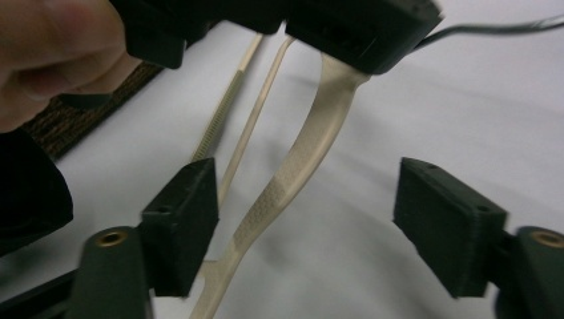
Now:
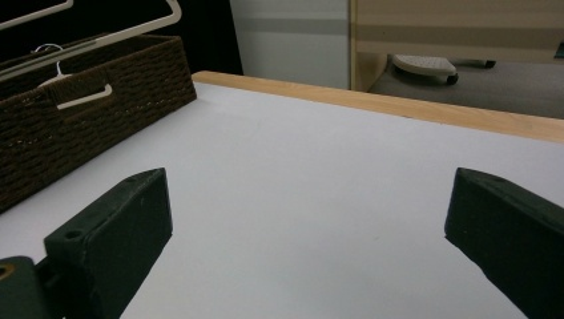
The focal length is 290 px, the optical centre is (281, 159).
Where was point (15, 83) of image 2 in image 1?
out of view
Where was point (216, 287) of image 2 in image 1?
out of view
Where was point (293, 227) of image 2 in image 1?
out of view
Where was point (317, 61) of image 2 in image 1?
out of view
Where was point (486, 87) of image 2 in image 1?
out of view
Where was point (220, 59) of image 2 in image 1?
out of view
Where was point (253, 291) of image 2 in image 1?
out of view
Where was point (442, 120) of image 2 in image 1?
out of view
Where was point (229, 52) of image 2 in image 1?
out of view
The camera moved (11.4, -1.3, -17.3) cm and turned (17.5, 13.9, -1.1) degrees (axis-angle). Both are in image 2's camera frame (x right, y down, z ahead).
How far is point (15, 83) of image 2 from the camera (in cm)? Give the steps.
In image 1: out of view, so can't triangulate
Estimated depth ≈ 54.6 cm
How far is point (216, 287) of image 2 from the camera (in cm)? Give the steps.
In image 1: out of view, so can't triangulate
Estimated depth ≈ 25.4 cm
